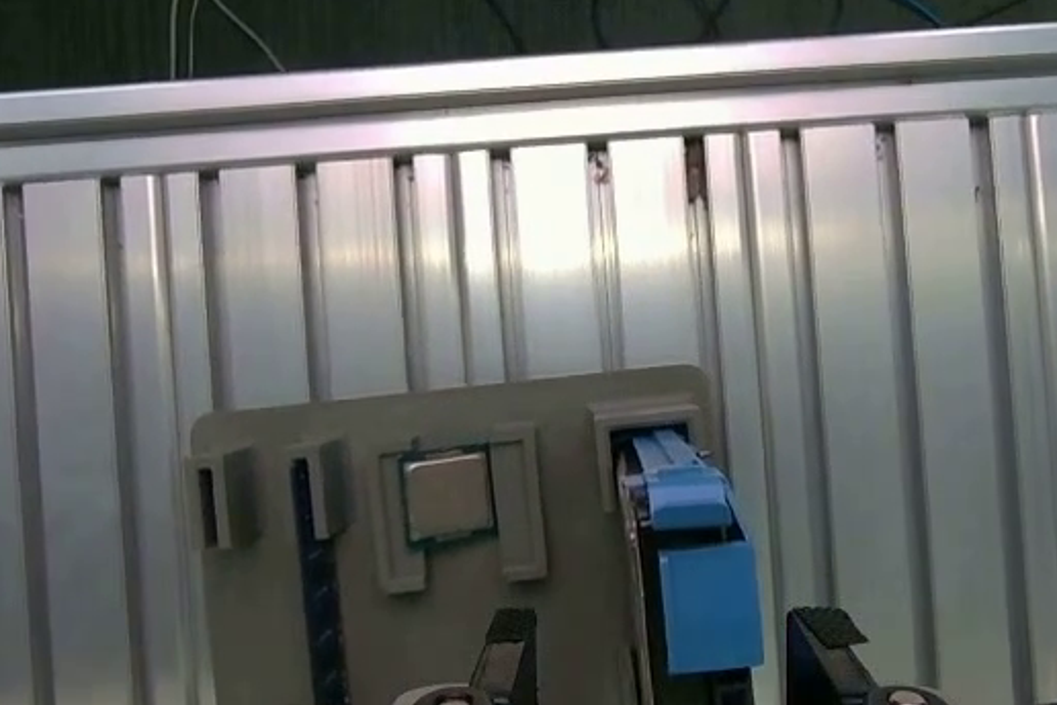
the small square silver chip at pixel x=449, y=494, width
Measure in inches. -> 1.2 inches
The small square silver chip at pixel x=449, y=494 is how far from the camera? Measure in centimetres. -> 31.1 centimetres
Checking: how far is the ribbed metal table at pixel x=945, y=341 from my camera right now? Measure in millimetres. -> 336 millimetres
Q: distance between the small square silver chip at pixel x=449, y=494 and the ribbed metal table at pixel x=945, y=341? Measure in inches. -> 8.3 inches
